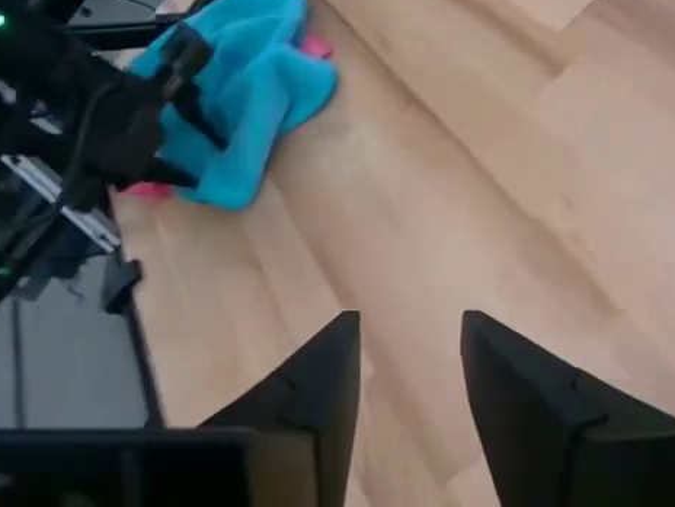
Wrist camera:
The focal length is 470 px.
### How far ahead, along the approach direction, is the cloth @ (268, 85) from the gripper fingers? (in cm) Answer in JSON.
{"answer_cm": 32.1}

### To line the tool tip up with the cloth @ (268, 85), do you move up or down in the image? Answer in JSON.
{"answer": "up"}

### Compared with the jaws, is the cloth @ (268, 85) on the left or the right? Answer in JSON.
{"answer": "left"}

